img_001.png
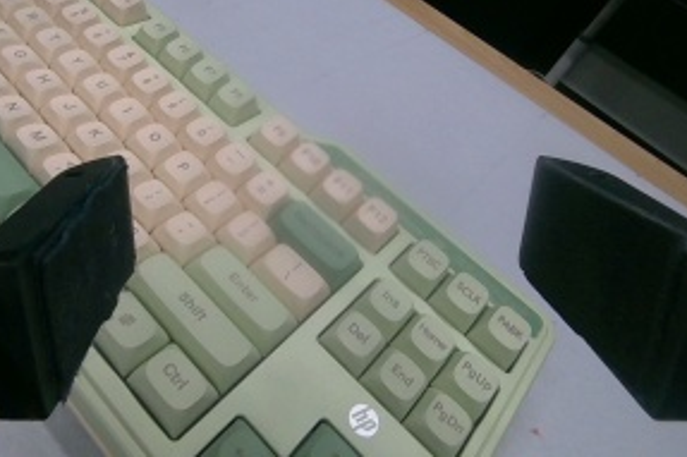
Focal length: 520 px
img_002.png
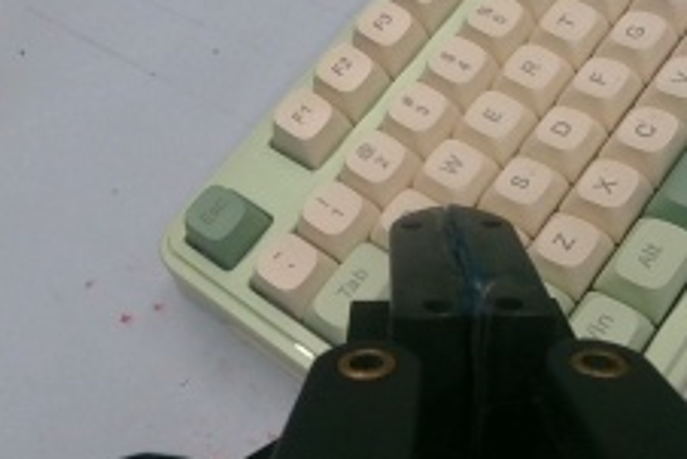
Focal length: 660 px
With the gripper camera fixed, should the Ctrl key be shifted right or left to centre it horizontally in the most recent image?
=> Right.
